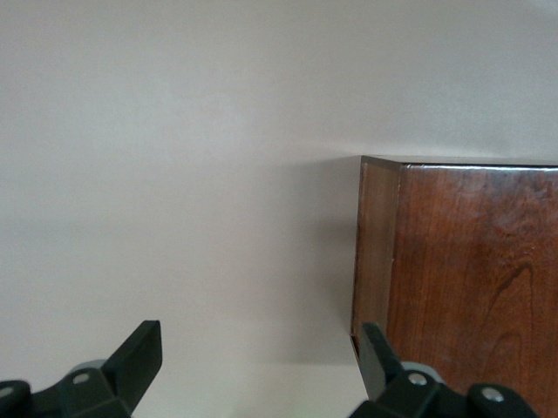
How far does the dark wooden box at [456, 269] sit to either side of the jaws?
21.6 centimeters right.
Measured only along the gripper's pointing direction, how far away from the fingertips is the dark wooden box at [456, 269]?
23.2 centimeters.
